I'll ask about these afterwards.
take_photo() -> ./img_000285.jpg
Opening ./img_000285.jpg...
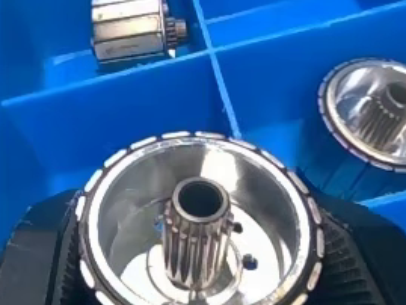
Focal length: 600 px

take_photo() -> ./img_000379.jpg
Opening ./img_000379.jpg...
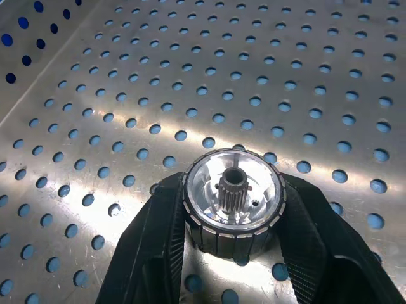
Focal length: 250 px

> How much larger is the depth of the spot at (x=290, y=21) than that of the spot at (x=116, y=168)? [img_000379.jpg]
3.9 cm.
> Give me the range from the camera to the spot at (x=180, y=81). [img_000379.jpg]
15.3 cm.
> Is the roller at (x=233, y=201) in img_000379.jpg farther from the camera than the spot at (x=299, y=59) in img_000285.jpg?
No.
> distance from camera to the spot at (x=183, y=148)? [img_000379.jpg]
13.0 cm.
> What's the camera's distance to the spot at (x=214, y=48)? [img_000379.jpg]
16.4 cm.
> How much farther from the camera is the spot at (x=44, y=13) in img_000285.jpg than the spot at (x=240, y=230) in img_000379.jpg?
9.6 cm.
